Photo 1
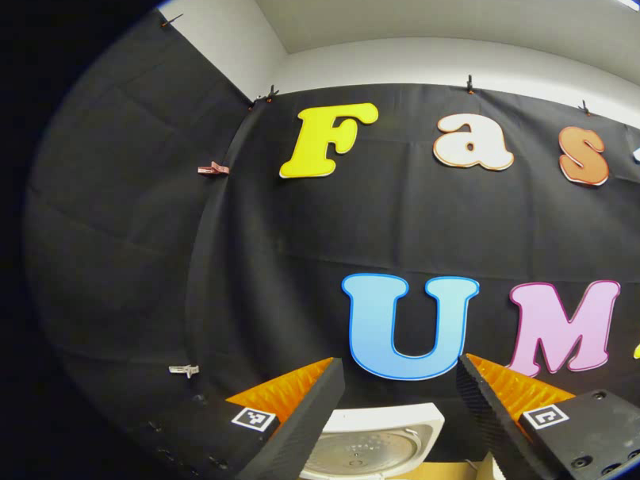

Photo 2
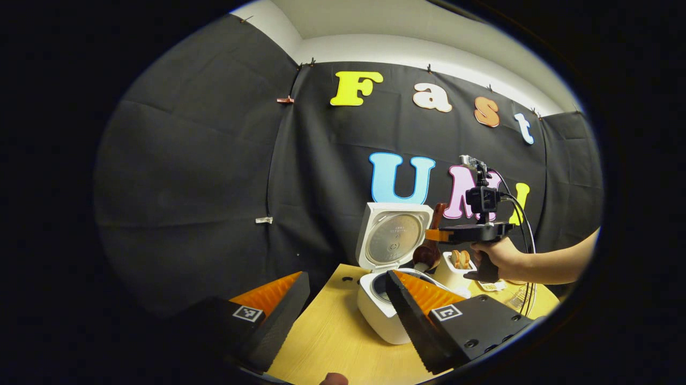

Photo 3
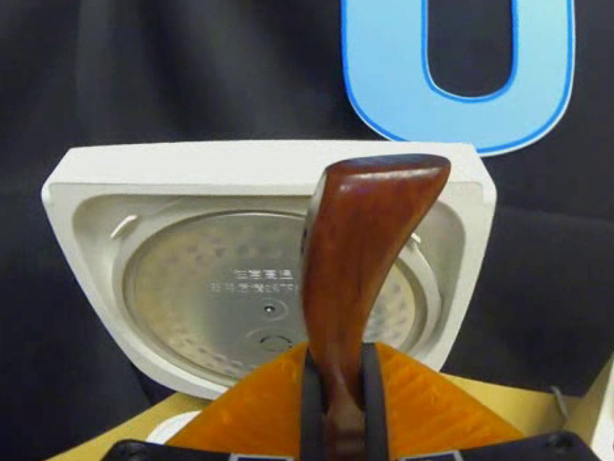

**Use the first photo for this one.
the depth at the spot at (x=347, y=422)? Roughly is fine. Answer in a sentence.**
The camera is separated from the spot at (x=347, y=422) by 10 inches.

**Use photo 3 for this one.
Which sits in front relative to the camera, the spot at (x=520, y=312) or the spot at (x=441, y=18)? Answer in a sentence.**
In the comparison between the spot at (x=520, y=312) and the spot at (x=441, y=18), the closer to the camera is the spot at (x=441, y=18).

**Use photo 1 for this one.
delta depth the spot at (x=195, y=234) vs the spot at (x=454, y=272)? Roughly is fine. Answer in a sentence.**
Compared with the spot at (x=454, y=272), the spot at (x=195, y=234) is farther from the lens by 10 inches.

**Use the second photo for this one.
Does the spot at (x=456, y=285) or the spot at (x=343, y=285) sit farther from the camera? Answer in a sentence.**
When the spot at (x=456, y=285) and the spot at (x=343, y=285) are compared by camera distance, the farther is the spot at (x=343, y=285).

